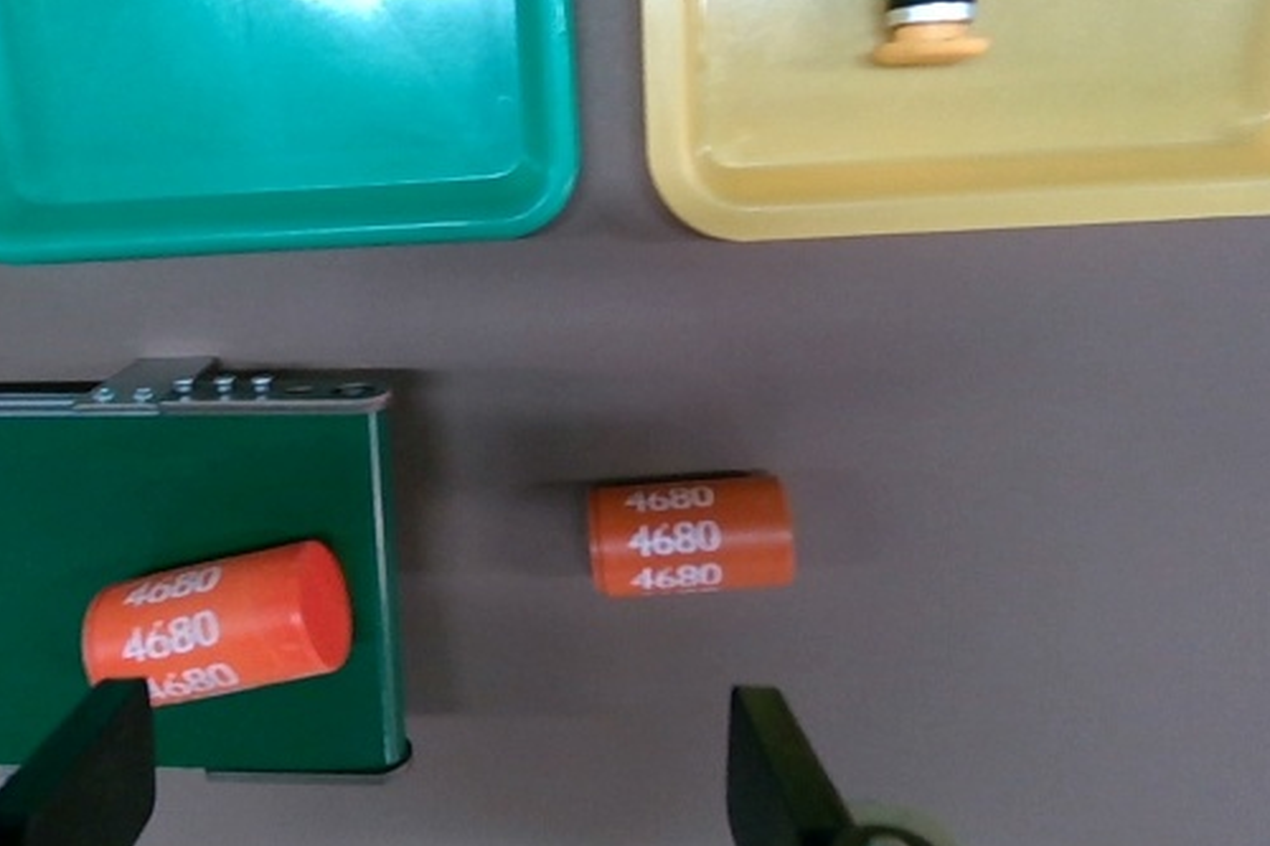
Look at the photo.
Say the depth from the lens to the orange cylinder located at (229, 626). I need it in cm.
33.8
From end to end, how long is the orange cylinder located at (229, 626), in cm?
9.3
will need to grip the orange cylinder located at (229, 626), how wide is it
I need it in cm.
4.5
